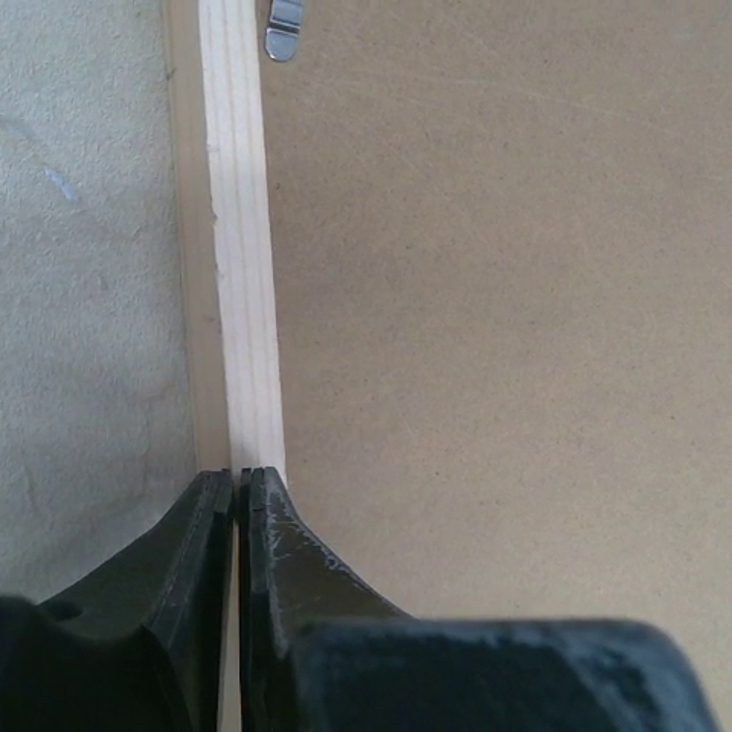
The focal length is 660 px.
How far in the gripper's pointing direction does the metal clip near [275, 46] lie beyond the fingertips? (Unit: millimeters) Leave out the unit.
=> 98
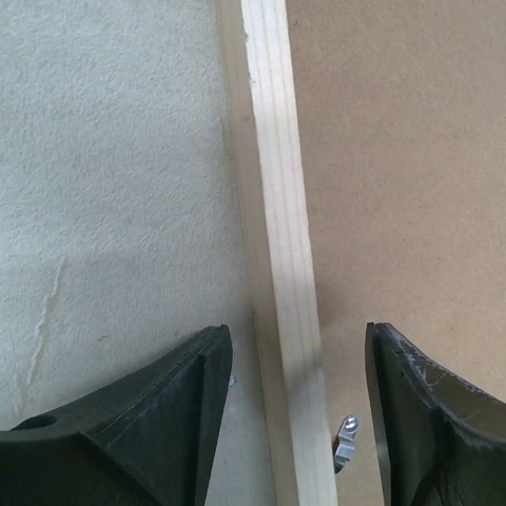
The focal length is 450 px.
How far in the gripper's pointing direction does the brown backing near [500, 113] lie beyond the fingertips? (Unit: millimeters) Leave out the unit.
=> 111
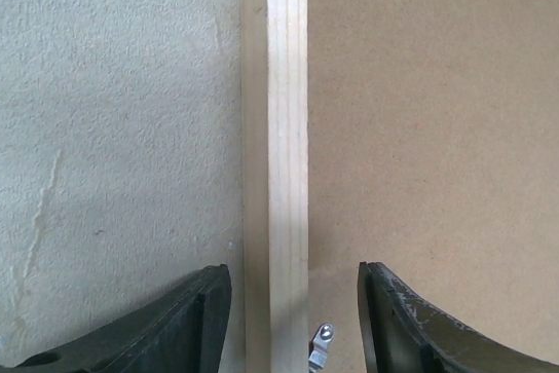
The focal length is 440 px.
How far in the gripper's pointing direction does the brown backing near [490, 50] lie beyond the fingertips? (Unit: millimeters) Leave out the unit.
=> 118
